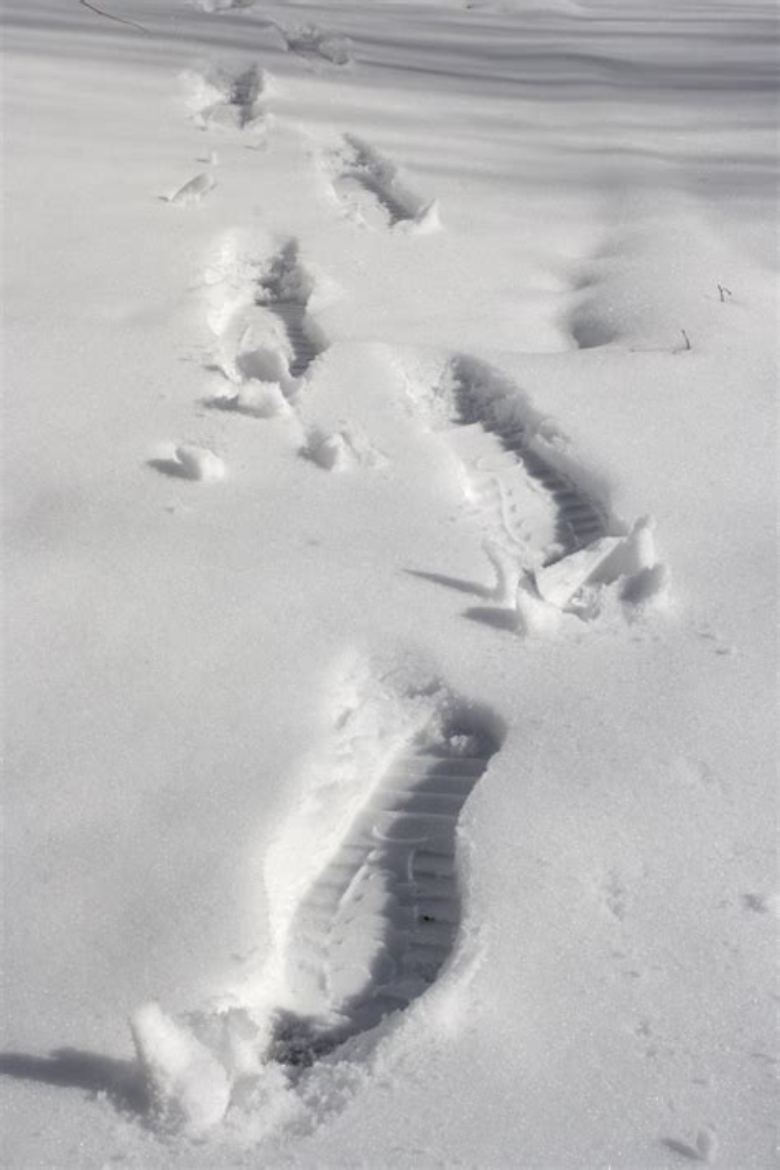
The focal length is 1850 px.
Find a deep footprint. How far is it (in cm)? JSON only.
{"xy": [387, 894], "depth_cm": 121.1}
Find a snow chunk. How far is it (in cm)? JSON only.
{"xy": [180, 1072], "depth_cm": 104.0}
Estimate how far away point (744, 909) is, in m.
1.147
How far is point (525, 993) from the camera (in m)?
1.098
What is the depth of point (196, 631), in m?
1.422
